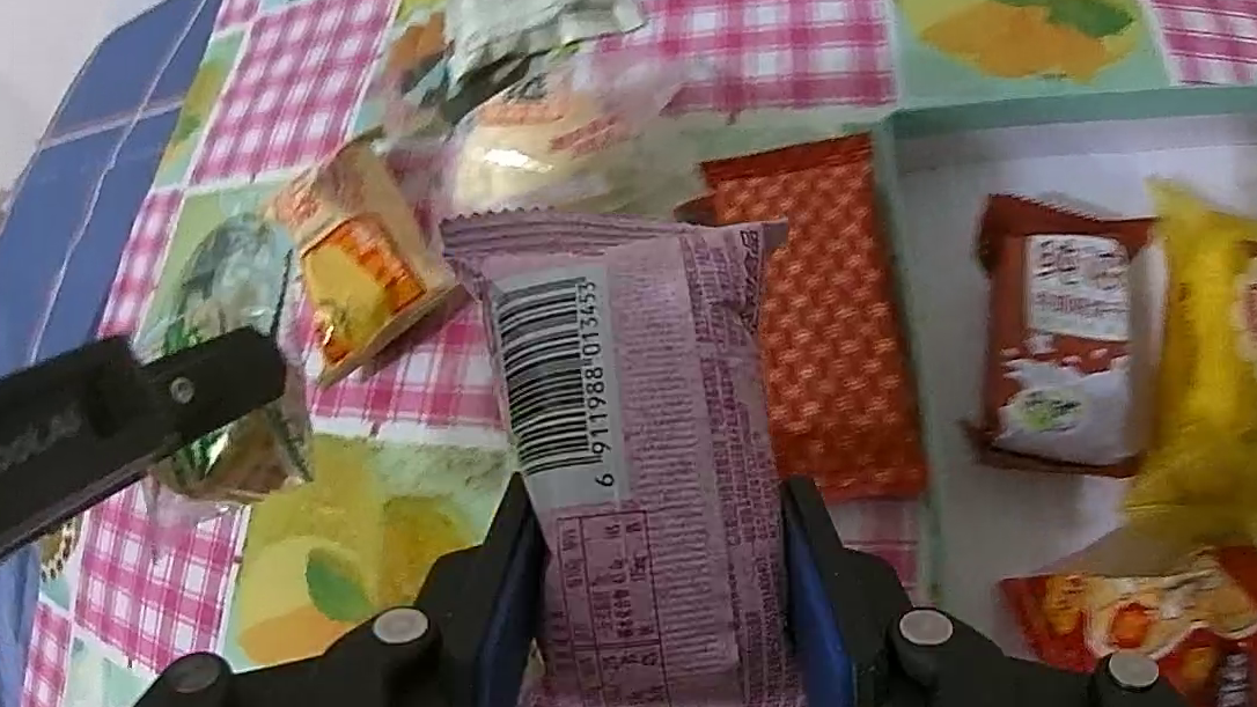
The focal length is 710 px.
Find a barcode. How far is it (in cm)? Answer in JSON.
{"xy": [548, 375], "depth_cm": 10.2}
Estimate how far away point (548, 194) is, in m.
0.208
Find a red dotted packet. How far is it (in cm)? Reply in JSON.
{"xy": [815, 324], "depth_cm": 20.4}
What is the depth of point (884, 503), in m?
0.186
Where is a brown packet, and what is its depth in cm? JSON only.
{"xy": [1058, 347], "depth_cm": 16.5}
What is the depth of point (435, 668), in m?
0.070
